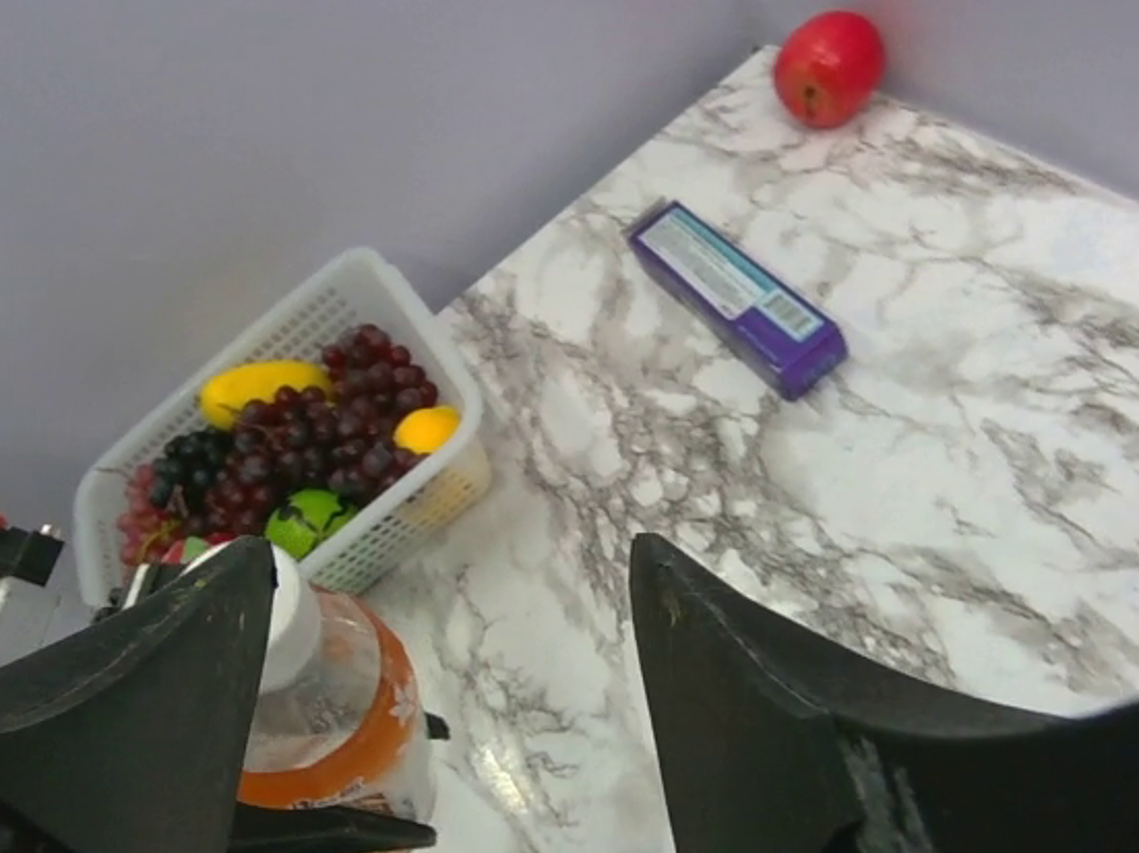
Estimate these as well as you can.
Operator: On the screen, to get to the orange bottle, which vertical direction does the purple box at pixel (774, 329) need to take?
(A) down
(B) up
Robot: A
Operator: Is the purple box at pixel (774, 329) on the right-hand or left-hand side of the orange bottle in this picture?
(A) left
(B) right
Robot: B
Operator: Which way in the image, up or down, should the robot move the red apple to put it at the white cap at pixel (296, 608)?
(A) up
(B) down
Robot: B
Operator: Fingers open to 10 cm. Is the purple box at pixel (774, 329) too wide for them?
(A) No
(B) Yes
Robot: A
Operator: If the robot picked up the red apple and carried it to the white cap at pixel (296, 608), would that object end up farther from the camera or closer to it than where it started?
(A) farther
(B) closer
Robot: B
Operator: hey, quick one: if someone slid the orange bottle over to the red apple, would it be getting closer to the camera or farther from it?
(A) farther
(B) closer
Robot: A
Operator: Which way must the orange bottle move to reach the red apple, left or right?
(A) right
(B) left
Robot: A
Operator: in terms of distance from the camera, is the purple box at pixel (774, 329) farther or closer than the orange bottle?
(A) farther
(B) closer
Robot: A
